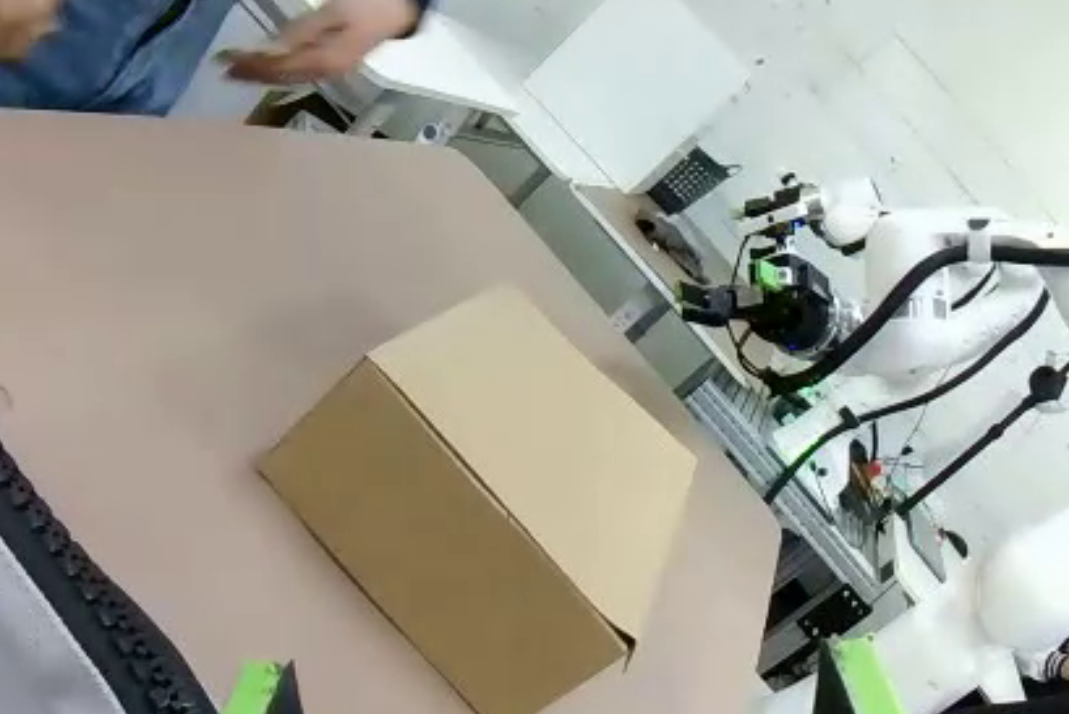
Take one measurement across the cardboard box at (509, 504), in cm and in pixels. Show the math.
Real span ~ 17.7 cm
Edge pixels: (367, 356), (637, 637)
Apparent span = sqrt((637 - 367)**2 + (637 - 356)**2) = 390 px
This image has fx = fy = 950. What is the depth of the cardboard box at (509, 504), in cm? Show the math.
Distance from the camera = focal length * real span / apparent span = 950 * 17.7 / 390 = 43.1 cm
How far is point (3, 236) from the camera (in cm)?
41.6
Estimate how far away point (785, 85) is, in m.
3.052
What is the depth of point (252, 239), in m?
0.597
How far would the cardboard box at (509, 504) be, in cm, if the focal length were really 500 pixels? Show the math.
Distance from the camera = focal length * real span / apparent span = 500 * 17.7 / 390 = 22.7 cm
